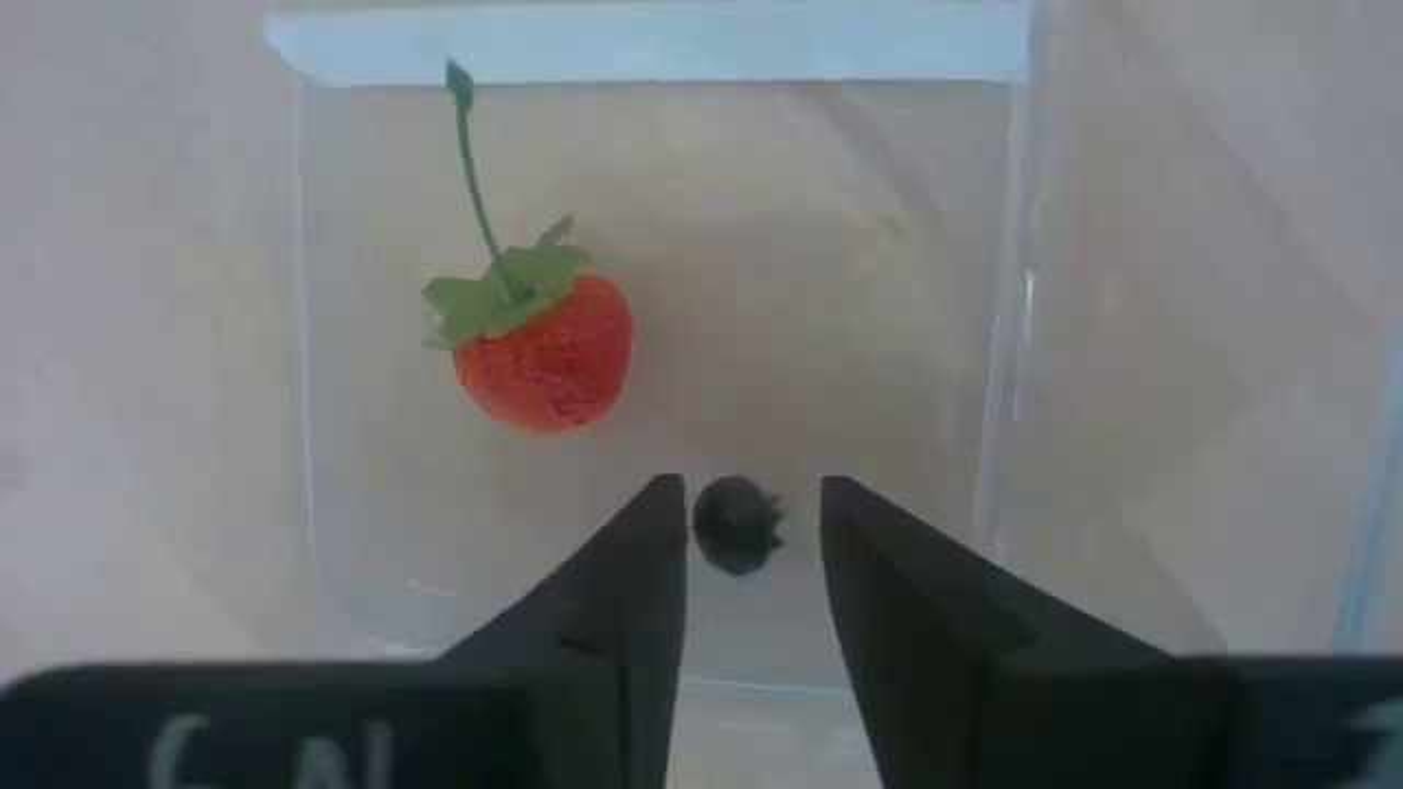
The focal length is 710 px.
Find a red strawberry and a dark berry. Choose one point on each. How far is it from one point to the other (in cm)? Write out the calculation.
Red strawberry: pixel (544, 349), depth ≈ 11.0 cm
Dark berry: pixel (737, 522), depth ≈ 12.2 cm
Difference across the image ≈ 4.2 cm
Depth difference = 12.2 − 11.0 = 1.2 cm
Total distance = √(difference across the image² + depth difference²) = √(4.2² + 1.2²) = 4.4 cm
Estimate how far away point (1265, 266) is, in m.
0.11
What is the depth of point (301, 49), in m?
0.12
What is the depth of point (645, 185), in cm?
12.0
